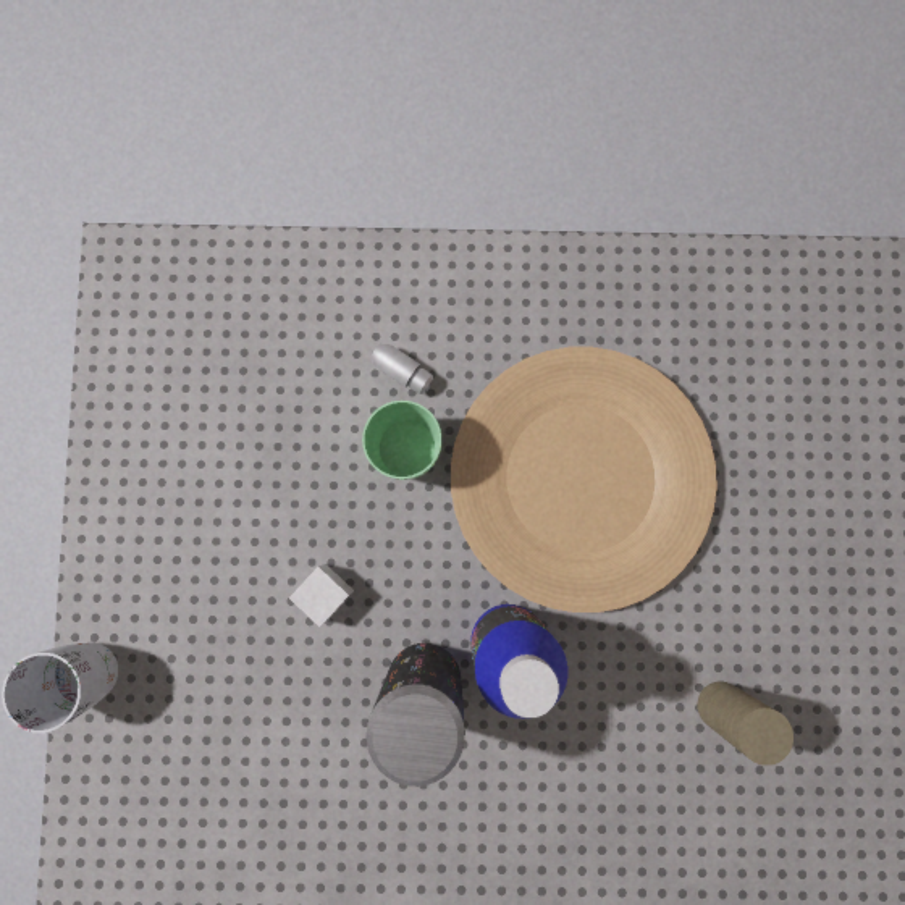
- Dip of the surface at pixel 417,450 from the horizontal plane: 0 deg
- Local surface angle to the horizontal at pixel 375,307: 0 deg
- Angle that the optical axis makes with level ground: 85 deg
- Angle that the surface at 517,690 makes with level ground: 0 deg
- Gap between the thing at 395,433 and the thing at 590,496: 1.1 centimeters
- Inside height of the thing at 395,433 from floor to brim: 5.8 centimeters
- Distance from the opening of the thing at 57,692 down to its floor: 5.2 centimeters
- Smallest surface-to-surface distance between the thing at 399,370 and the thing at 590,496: 3.4 centimeters
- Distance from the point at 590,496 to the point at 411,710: 21.4 centimeters
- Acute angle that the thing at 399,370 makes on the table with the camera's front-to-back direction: 58 deg
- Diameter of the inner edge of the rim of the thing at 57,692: 4.7 centimeters
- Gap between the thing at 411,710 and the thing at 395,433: 11.5 centimeters
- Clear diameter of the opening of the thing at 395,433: 4.9 centimeters
